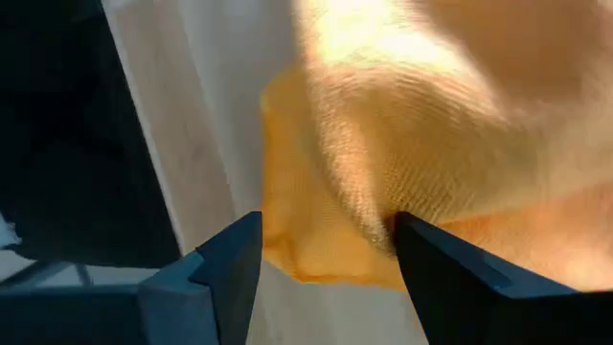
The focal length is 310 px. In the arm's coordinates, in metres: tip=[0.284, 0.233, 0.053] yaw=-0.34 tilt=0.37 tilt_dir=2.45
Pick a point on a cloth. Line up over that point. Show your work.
Cloth: pixel (437, 110)
Where the gripper would land: (341, 219)
Offset right in the image ≈ 0.030 m
Offset up in the image ≈ 0.040 m
Image right, in the arm's axes = (cos(yaw), sin(yaw)) = (cos(-0.34), sin(-0.34)) = (0.943, -0.333)
Image up, in the arm's axes = (-sin(yaw), cos(yaw)) = (0.333, 0.943)
Move = offset right × image right + offset up × image up = 0.030 × (0.943, -0.333) + 0.040 × (0.333, 0.943) = (0.042, 0.028) m
Target = tip + move = (0.284, 0.233) + (0.042, 0.028) = (0.326, 0.261) m
Length of the move = √(0.042² + 0.028²) = 0.050 m
Lined up before the move (within 0.02 m)? 0.050 ≥ 0.02, so no
